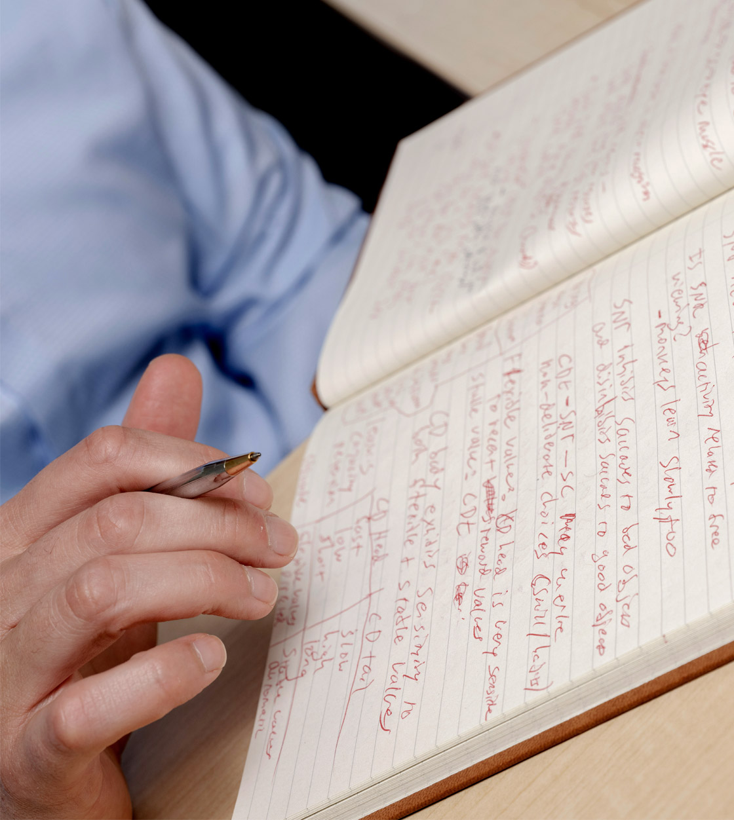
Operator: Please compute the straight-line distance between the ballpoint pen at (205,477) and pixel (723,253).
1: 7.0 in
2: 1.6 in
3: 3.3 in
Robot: 1
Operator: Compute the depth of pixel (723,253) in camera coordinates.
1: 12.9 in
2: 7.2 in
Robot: 1
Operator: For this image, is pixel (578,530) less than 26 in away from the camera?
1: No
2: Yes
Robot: 2
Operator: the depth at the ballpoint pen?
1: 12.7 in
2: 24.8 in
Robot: 1
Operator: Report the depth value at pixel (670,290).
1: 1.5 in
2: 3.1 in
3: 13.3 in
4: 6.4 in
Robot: 3
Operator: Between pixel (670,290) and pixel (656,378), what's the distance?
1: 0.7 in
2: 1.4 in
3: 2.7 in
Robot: 2
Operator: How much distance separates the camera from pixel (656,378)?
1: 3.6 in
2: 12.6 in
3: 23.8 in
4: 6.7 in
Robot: 2
